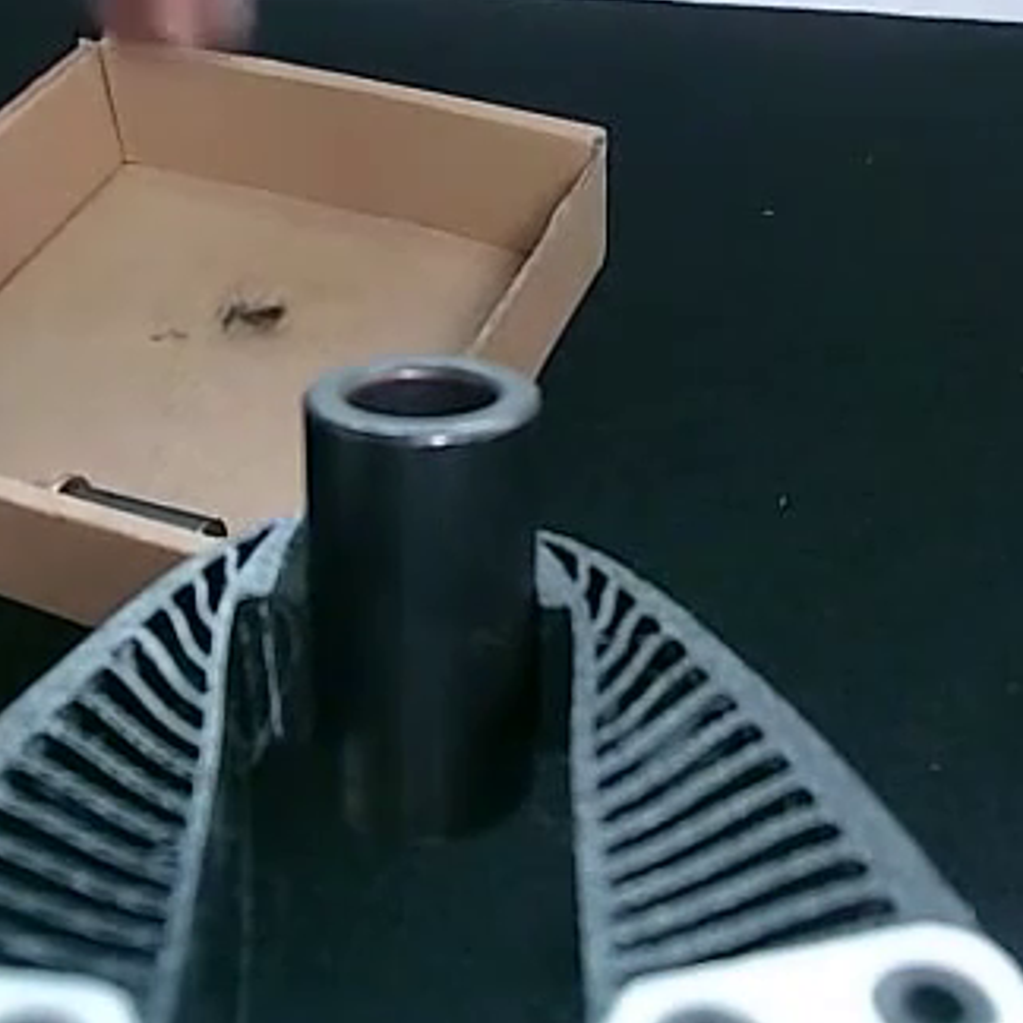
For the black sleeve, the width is 19 millimeters.
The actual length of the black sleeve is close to 41 millimeters.
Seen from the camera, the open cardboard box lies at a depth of 375 millimeters.
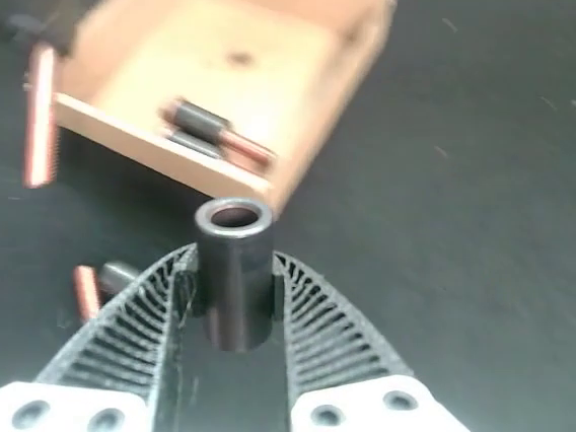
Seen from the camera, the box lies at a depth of 308 millimeters.
